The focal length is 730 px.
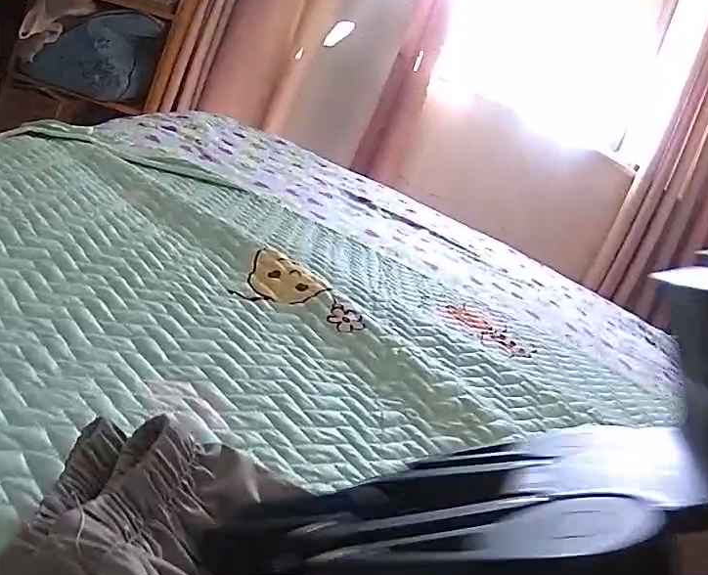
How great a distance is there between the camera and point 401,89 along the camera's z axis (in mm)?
2477

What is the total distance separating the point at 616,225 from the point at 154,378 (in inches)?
99.28

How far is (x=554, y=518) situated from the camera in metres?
0.19

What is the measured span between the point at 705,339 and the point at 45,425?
0.832 ft

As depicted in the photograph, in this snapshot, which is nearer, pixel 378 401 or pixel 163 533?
pixel 163 533

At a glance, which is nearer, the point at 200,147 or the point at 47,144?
the point at 47,144

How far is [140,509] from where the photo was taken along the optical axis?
0.23 meters

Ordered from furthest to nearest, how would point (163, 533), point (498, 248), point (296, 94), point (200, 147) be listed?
point (296, 94)
point (498, 248)
point (200, 147)
point (163, 533)

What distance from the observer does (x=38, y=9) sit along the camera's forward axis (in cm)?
198.3

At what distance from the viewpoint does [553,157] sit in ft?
8.68

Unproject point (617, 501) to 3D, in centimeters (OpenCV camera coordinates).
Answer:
(8.0, 5.8, 20.0)

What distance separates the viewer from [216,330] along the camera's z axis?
0.47 m

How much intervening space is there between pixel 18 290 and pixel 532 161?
245.7 cm

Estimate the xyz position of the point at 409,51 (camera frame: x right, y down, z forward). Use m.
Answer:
(0.216, -0.820, 2.449)

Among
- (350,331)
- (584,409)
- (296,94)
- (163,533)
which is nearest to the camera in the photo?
(163,533)

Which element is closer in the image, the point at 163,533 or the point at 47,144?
the point at 163,533

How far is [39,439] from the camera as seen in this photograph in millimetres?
272

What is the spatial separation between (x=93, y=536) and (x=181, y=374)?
196 mm

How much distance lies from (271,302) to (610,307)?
136.3 cm

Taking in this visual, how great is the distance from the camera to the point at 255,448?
0.36 metres

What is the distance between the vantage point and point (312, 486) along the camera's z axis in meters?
0.35

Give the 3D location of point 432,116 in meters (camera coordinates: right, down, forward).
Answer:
(0.297, -0.617, 2.590)

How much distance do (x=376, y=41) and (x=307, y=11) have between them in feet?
0.83
